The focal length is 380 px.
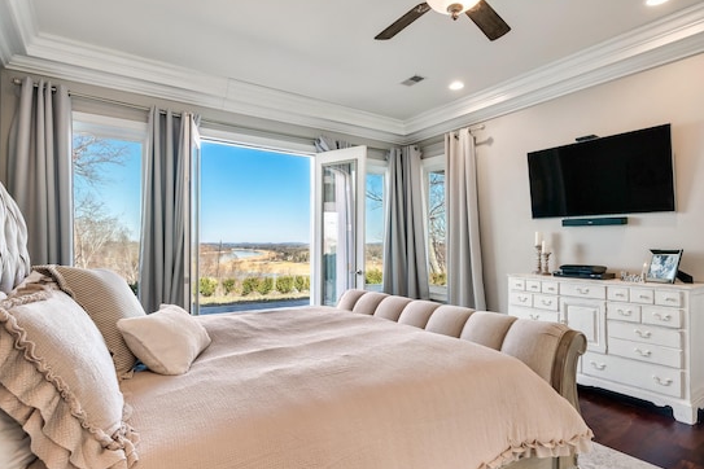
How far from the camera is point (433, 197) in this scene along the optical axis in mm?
5087

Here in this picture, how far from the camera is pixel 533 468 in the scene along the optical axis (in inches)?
62.1

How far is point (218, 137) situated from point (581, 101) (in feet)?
11.7

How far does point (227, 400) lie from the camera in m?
1.11

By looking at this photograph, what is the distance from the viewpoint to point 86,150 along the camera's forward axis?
139 inches

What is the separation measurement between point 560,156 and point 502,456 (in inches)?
121

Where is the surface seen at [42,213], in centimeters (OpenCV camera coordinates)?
(-240, -16, 294)

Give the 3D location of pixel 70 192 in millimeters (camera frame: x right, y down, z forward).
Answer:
(-2305, -343, 3113)

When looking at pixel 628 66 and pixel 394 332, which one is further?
pixel 628 66

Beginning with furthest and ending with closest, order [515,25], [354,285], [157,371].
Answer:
1. [354,285]
2. [515,25]
3. [157,371]

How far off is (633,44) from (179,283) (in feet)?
14.0

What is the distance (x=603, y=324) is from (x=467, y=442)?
2338 mm

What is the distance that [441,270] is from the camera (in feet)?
16.4

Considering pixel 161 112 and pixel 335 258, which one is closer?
pixel 161 112

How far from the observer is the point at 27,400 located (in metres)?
0.78

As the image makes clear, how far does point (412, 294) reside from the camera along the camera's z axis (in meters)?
4.93

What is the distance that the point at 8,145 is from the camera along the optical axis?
295 cm

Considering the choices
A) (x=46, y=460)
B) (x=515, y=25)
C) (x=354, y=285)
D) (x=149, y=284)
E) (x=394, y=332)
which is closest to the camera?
(x=46, y=460)

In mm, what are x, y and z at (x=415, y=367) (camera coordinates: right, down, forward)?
(235, 494, 1407)

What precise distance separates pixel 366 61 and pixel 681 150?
261cm

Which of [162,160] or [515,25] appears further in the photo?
[162,160]

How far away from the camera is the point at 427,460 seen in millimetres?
1193

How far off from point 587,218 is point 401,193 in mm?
2179
